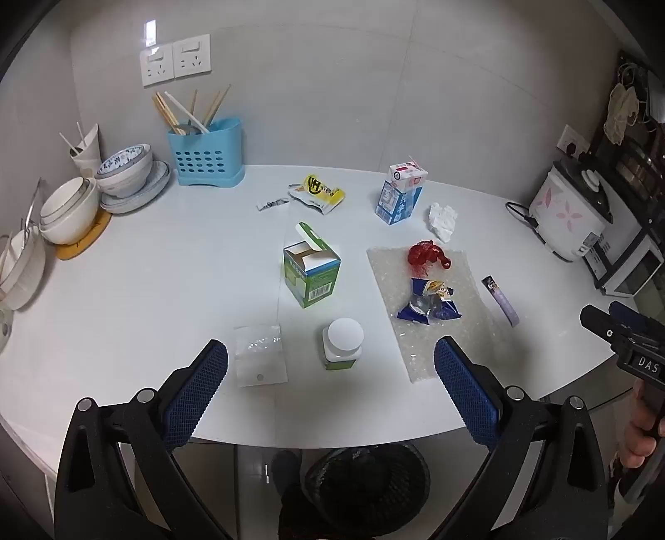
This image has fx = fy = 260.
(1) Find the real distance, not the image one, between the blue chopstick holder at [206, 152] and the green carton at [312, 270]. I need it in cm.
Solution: ~35.0 cm.
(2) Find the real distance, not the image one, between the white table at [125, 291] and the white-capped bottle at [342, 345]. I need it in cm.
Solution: ~34.7 cm.
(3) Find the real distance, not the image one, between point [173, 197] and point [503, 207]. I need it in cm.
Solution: ~83.6 cm.
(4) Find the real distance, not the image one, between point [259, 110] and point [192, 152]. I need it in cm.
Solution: ~16.1 cm.
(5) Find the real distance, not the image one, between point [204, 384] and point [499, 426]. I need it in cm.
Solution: ~10.0 cm.
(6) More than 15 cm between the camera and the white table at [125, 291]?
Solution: Yep.
